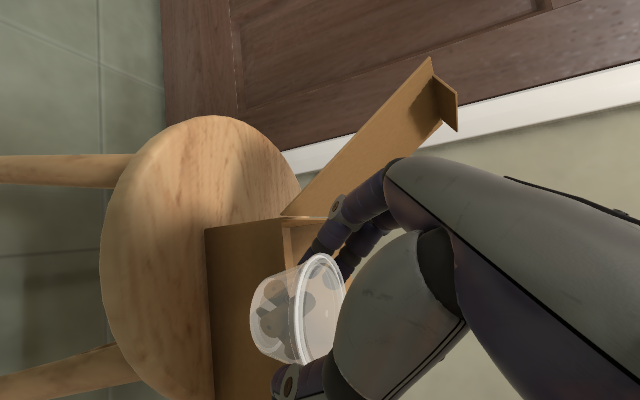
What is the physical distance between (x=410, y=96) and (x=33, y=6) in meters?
0.745

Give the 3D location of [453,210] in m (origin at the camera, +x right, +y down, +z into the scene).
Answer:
(0.035, 0.003, 0.079)

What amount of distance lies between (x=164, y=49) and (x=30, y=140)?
41.1 cm

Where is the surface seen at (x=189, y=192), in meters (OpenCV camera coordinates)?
(-0.112, -0.006, 0.260)

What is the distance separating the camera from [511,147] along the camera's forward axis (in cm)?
44.9

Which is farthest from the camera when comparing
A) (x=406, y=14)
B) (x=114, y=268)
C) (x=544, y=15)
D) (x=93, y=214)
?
(x=93, y=214)

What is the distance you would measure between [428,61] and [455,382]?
475mm

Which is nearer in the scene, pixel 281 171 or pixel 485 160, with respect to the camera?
pixel 281 171

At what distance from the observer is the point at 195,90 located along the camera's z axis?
0.740 meters

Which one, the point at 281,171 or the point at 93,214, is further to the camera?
the point at 93,214

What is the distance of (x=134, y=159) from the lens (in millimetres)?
236

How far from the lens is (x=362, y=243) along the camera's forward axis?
0.191 meters

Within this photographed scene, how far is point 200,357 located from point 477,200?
0.251m

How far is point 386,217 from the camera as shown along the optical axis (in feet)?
0.569

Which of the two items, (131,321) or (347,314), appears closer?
(347,314)

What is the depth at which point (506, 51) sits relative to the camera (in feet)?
1.514

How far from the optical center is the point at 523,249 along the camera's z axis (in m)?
0.058

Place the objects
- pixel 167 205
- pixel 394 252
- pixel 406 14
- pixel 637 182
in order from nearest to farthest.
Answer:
pixel 394 252 < pixel 167 205 < pixel 637 182 < pixel 406 14

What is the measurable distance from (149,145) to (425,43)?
19.05 inches

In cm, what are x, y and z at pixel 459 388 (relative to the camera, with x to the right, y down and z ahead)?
(21.2, 28.6, 45.9)

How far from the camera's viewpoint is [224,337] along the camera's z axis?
249mm

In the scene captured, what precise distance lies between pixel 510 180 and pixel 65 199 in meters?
0.709

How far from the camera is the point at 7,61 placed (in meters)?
0.515
